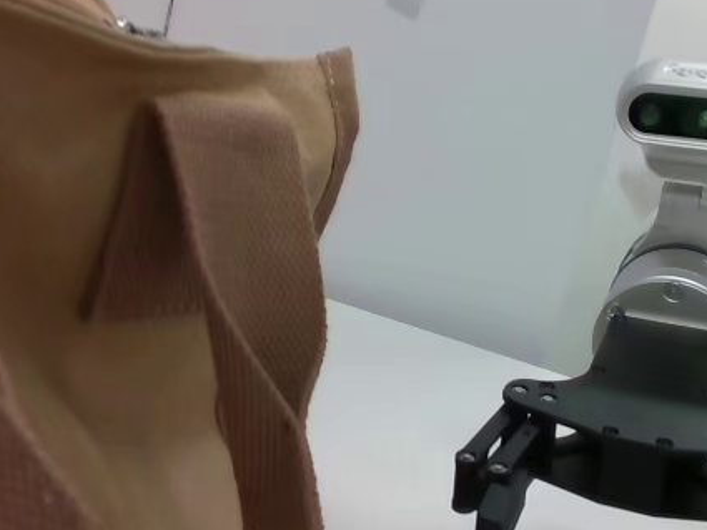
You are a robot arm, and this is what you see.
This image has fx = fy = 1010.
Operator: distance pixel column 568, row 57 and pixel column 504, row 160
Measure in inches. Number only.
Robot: 3.8
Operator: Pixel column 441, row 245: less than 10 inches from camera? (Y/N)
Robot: N
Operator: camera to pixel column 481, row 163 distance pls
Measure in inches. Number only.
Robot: 33.3
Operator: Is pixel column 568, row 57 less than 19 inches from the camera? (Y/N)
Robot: N
